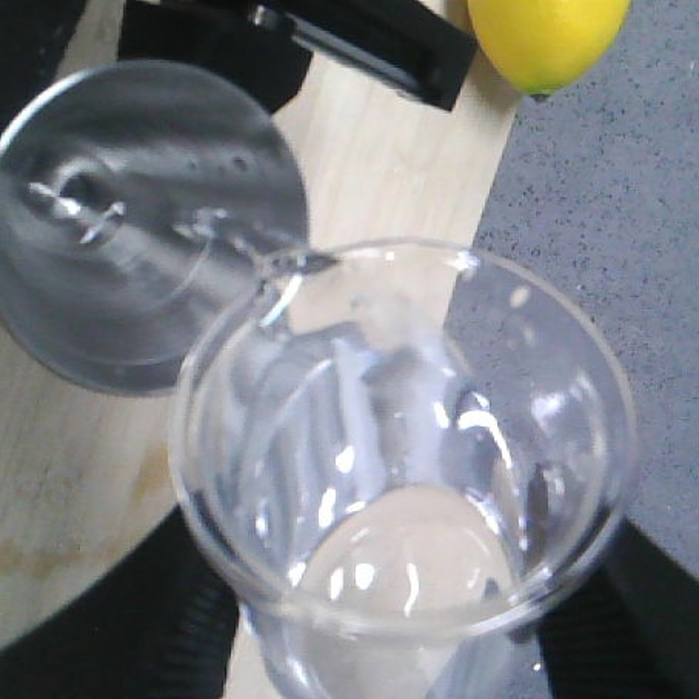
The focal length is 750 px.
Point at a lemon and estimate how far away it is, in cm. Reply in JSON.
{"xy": [545, 17], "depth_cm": 27.5}
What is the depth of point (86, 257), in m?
0.113
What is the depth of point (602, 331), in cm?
43.9
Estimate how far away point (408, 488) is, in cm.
11.8
